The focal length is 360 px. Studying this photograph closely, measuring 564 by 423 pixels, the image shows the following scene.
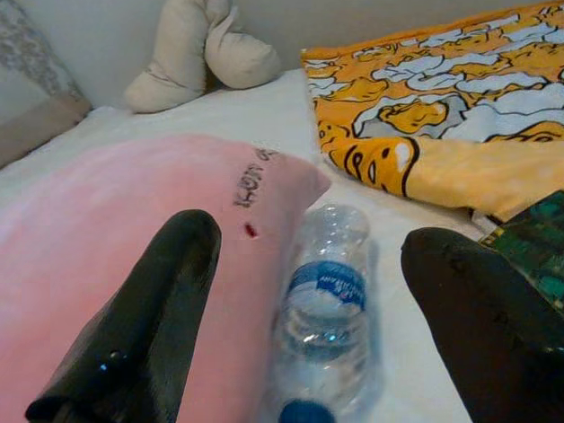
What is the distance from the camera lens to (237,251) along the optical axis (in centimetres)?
21.5

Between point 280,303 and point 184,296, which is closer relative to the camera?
point 184,296

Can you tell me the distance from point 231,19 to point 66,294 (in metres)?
1.014

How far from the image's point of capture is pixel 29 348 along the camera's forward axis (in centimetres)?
15.2

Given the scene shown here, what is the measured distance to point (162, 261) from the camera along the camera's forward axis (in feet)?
0.243

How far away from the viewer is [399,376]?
0.799 ft

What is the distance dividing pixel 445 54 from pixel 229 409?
0.921 m

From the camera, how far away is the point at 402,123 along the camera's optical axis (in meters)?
0.565

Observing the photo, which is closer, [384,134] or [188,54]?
[384,134]

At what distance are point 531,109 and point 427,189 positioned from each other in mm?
273

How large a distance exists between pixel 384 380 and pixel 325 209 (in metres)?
0.161

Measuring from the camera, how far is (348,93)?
74.9cm

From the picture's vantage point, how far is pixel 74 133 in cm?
102.0

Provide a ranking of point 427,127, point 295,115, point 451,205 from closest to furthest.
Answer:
point 451,205, point 427,127, point 295,115

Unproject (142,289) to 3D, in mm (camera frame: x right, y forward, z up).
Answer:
(-25, 66, -14)

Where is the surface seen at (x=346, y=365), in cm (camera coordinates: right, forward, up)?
(3.9, 22.5, -9.5)

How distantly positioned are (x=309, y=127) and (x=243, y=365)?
553 millimetres

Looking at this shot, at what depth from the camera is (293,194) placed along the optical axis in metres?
0.302

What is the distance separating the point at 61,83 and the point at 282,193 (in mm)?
1208

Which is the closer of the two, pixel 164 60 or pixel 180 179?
pixel 180 179

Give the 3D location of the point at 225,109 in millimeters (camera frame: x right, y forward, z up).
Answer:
(-139, 893, 251)

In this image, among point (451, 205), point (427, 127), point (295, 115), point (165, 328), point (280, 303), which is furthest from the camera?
point (295, 115)

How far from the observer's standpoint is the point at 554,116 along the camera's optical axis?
477mm
